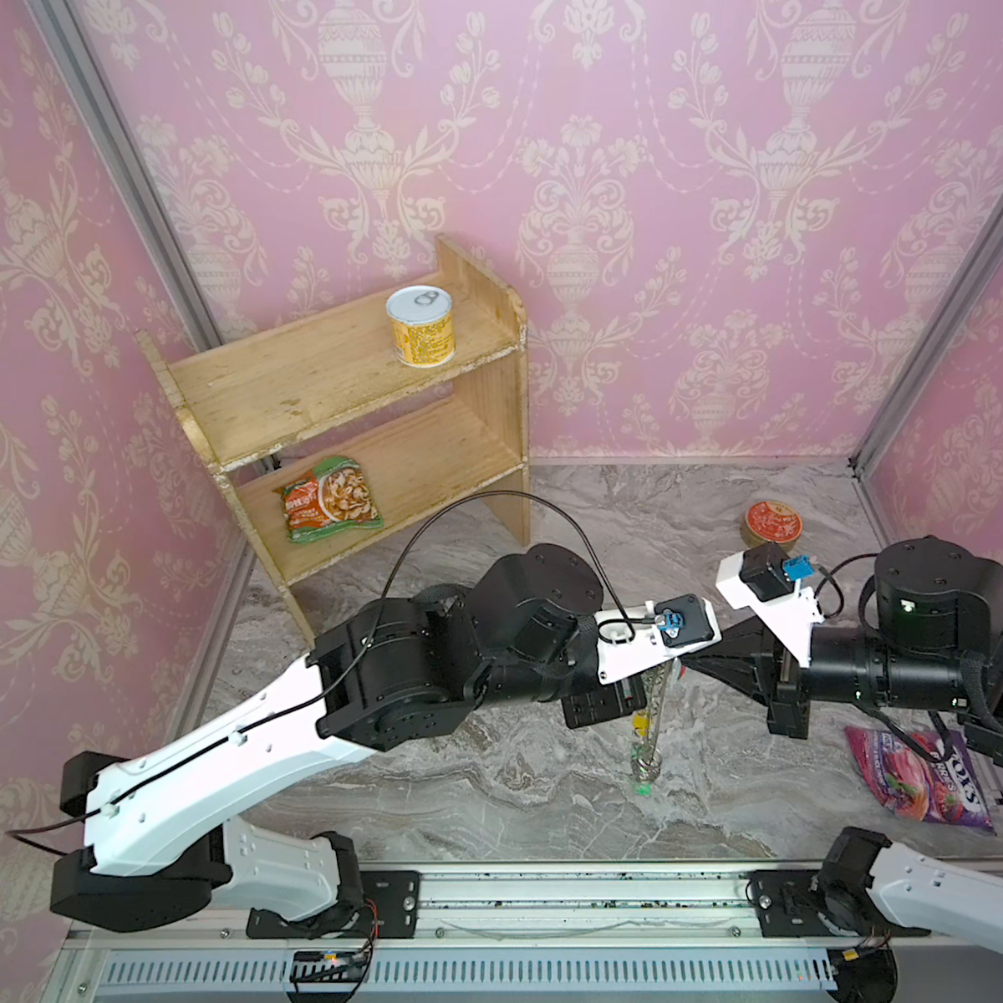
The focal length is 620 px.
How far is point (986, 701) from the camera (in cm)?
39.4
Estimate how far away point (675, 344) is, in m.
1.068
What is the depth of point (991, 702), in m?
0.398
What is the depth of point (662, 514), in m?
1.149
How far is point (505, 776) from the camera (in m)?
0.849
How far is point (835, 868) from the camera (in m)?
0.661
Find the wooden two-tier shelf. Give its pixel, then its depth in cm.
(265, 409), 69.3 cm
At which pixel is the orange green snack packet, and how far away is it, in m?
(335, 496), 0.872 m
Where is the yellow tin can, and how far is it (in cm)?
(421, 316), 70.7 cm
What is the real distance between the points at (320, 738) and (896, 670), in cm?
38.5
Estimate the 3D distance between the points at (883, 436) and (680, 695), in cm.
67.0
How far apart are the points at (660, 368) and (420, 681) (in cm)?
87.0
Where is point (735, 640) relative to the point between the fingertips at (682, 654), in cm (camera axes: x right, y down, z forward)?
3.2, -2.1, -4.3
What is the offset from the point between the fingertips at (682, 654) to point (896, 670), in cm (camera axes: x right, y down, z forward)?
12.4, -1.2, -10.5
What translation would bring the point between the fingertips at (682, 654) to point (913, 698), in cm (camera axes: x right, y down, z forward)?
13.5, 0.7, -10.7
